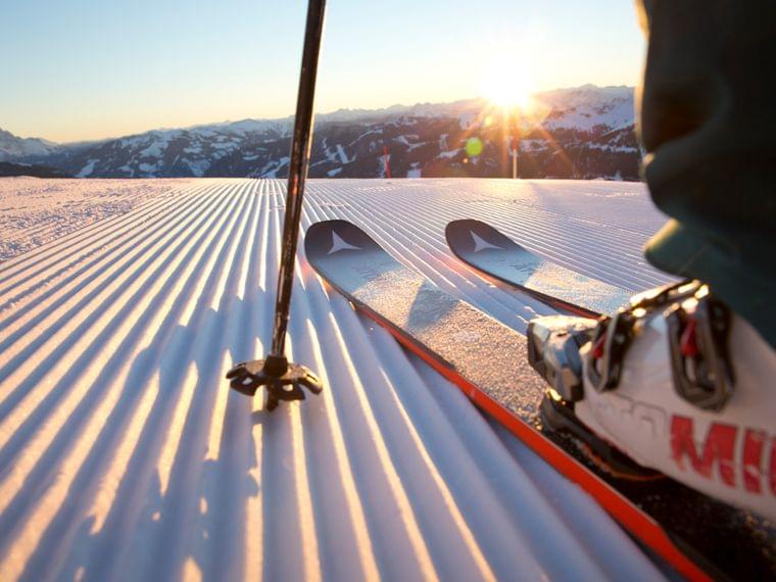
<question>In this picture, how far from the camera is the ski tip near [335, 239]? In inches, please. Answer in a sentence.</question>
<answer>Judging by eye, the ski tip near [335, 239] is 35.1 in from the camera.</answer>
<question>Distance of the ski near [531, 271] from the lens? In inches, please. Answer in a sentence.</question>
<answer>The distance between the camera and the ski near [531, 271] comes out to 32.2 in.</answer>
